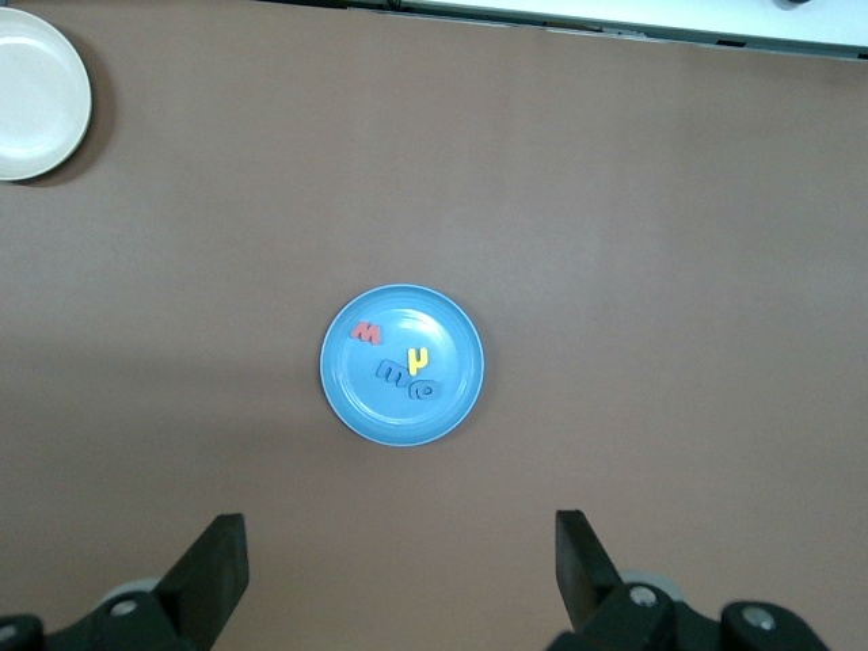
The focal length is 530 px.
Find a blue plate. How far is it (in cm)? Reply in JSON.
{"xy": [402, 365], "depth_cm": 65.5}
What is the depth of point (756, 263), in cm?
67.0
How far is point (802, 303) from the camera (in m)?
0.674
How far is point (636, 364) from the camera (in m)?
0.671
